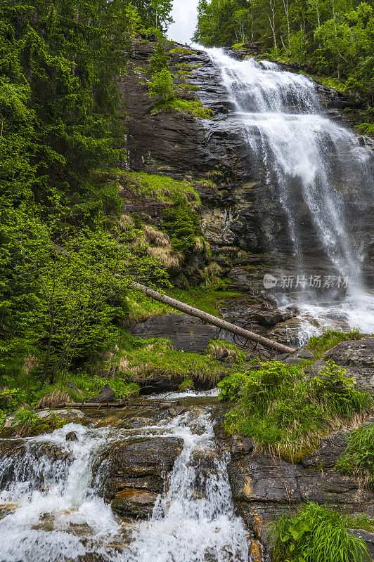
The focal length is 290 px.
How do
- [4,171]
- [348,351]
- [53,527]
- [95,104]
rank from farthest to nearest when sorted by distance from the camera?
1. [95,104]
2. [4,171]
3. [348,351]
4. [53,527]

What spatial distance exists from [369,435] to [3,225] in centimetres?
743

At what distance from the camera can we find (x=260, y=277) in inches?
671

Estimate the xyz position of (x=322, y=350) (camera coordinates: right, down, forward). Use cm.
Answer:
(282, 146, 605)

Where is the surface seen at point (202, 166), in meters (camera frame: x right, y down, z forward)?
(1.09, -7.89, 19.92)

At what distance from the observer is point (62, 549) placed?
3496 millimetres

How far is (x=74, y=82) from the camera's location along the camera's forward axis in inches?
390

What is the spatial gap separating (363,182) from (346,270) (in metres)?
6.67

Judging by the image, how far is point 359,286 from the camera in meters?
17.0

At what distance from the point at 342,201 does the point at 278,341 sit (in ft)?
40.1

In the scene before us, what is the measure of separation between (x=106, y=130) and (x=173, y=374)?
979 centimetres

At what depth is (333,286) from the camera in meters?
17.0

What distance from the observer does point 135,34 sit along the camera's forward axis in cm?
2894

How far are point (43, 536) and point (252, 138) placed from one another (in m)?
22.2

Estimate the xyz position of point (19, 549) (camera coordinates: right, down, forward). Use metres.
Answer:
(-2.03, 3.25, 3.52)

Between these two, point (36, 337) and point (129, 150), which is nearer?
point (36, 337)

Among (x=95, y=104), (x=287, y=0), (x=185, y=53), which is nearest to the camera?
(x=95, y=104)

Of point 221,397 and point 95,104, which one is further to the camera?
point 95,104

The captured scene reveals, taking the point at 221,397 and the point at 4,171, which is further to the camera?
the point at 4,171

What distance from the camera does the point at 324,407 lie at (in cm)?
439

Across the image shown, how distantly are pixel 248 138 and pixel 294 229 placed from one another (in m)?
7.41

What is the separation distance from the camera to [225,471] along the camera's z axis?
14.1 ft

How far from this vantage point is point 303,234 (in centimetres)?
1848
